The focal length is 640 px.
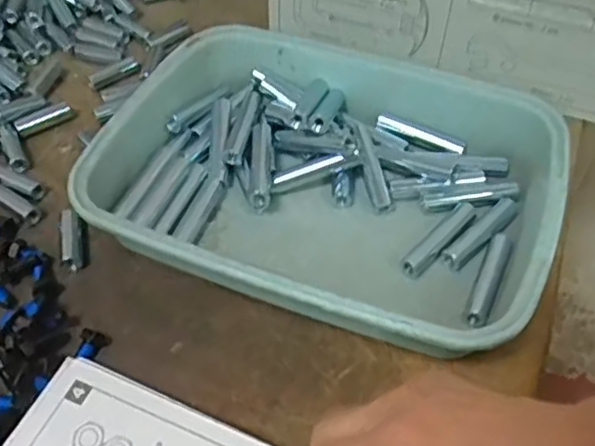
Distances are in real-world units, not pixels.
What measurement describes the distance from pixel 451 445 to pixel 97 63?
49.6 cm

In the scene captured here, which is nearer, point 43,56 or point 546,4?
point 546,4

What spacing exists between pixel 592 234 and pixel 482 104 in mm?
397

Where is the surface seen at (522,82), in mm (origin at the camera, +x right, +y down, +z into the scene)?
(195, -122, 553)

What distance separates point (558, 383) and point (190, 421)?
0.87 meters

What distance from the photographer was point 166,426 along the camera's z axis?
1.172 feet

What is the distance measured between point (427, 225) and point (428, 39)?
183 mm

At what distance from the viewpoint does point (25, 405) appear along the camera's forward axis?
1.250 feet

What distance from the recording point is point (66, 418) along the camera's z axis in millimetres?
362

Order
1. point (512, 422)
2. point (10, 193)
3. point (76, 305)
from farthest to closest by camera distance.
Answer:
point (10, 193) > point (76, 305) > point (512, 422)

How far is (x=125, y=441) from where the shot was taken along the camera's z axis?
353mm

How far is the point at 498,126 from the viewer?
1.629 feet

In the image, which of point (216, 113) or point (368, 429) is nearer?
point (368, 429)

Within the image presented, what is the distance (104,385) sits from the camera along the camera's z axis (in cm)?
37.2

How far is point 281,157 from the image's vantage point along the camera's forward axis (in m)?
0.53

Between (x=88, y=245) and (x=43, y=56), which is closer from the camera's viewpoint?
(x=88, y=245)

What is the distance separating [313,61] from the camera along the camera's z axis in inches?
21.18

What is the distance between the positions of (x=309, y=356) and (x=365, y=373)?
0.04m

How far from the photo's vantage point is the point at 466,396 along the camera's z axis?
11.11 inches

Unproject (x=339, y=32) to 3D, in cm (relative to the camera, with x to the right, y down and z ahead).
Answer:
(3.9, -17.7, 59.0)

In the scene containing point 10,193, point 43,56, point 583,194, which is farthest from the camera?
point 583,194

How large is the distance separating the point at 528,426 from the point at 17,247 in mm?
361

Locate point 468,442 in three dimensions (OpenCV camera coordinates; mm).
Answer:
(69, 89, 259)
